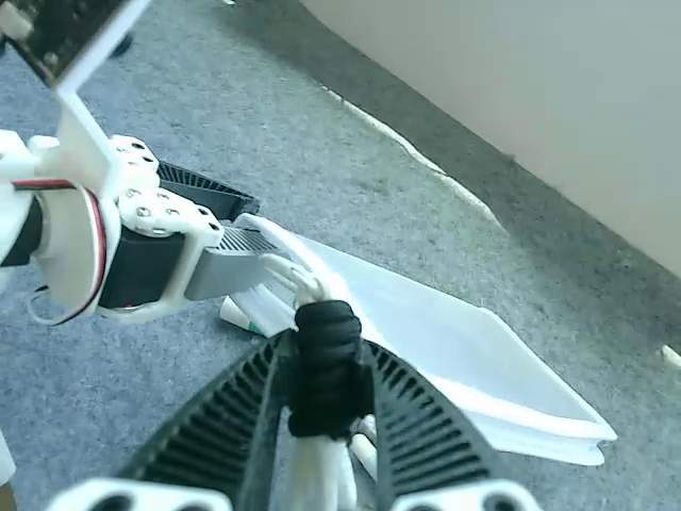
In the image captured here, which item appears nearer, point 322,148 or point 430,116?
point 322,148

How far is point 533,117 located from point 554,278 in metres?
0.175

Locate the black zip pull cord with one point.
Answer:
(325, 367)

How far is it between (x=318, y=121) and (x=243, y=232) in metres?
0.313

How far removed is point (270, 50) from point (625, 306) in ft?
1.520

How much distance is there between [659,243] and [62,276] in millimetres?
472

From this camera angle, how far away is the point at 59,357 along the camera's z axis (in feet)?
0.904

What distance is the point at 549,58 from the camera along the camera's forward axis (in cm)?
44.8

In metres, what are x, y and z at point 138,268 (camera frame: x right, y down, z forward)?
(-0.067, 0.004, 0.151)

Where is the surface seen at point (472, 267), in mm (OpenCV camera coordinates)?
(98, 10, 393)

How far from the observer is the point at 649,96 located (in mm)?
402

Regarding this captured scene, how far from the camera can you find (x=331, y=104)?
51.4 cm

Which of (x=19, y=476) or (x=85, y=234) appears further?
(x=19, y=476)

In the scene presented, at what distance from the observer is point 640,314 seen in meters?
0.396

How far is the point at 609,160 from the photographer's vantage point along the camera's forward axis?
445mm

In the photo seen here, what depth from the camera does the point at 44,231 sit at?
0.473 feet

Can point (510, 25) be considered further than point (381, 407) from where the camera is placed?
Yes

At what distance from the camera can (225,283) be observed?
0.178 metres
